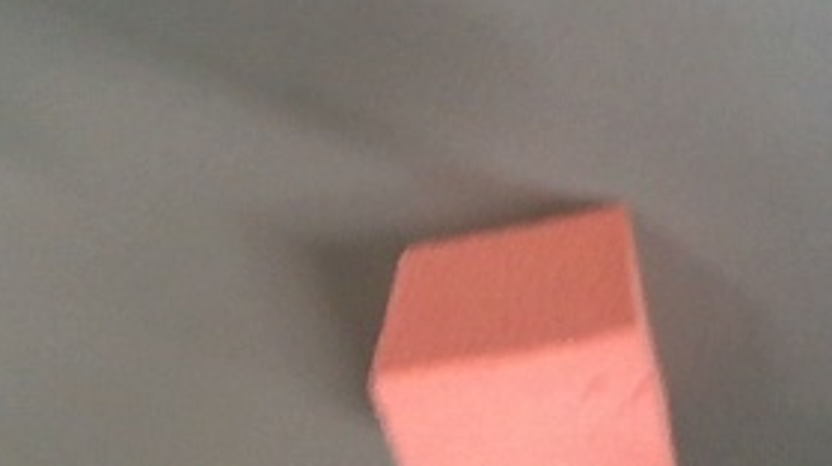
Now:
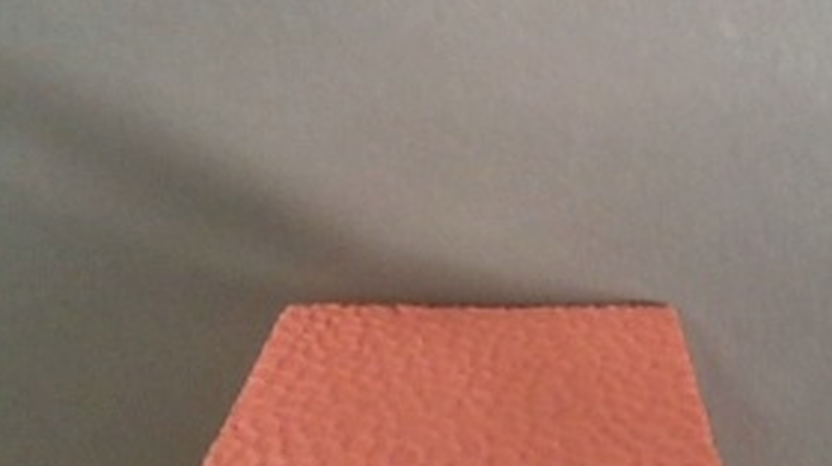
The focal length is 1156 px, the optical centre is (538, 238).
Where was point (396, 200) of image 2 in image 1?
[445, 128]
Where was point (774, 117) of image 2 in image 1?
[669, 80]
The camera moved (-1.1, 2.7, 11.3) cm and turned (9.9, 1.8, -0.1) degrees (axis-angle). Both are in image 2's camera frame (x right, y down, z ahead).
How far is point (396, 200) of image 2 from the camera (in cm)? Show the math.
In image 1: (445, 128)
Lens distortion: small
Corrected for the turn = (445, 128) rotated by (-9.9, -1.8, 0.1) degrees = (408, 328)
Shift in y = 328 − 200 = 128 px
Pixels from centre = 328 − 238 = 90 px
Depth = (focal length × move down − pixels from centre × move ahead) / shift = (1156 × 2.7 − 90 × 11.3) / 128 = (3121.2 − 1017) / 128 = 2104.2 / 128 = 16.4 cm
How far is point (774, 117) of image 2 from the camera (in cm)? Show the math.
In image 1: (669, 80)
Lens distortion: small
Corrected for the turn = (669, 80) rotated by (-9.9, -1.8, 0.1) degrees = (631, 281)
Shift in y = 281 − 117 = 164 px
Pixels from centre = 281 − 238 = 43 px
Depth = (focal length × move down − pixels from centre × move ahead) / shift = (1156 × 2.7 − 43 × 11.3) / 164 = (3121.2 − 485.9) / 164 = 2635.3 / 164 = 16.1 cm
